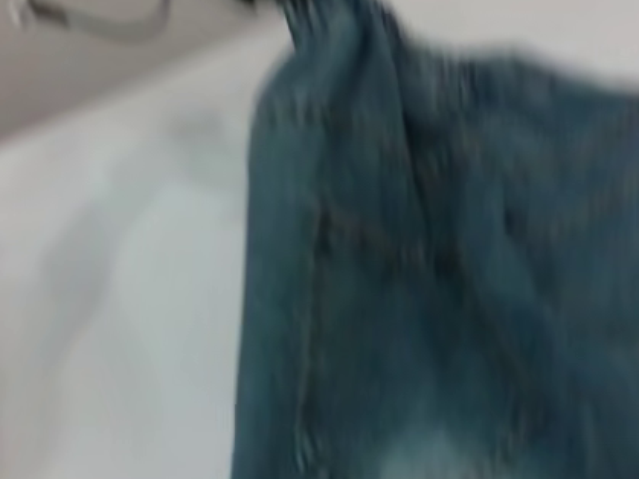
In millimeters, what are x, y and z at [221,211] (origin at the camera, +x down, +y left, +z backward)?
(-19, 64, -605)

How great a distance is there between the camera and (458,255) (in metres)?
0.467

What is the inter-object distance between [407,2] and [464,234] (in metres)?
0.337

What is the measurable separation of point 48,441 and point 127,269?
142mm

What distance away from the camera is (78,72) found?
144.1 cm

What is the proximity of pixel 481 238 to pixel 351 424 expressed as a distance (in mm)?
124

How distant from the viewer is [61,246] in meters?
0.632

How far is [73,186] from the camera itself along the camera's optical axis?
700 millimetres

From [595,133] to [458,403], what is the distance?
0.195 metres

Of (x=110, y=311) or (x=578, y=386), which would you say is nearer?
(x=578, y=386)

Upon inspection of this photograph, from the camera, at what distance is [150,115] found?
76.3cm

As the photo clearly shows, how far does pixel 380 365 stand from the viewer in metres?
0.426

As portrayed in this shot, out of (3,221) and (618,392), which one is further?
(3,221)

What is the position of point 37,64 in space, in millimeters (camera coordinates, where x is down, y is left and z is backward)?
(-267, 432, -1426)

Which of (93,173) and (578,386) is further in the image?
(93,173)

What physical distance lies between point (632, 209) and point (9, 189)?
1.586 ft

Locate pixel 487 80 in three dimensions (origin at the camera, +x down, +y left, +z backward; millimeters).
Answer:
(-99, -104, -584)

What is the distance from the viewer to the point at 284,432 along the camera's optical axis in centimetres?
40.1

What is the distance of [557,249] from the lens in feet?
1.469

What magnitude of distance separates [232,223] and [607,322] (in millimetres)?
262

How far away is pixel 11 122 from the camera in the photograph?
1.488 meters
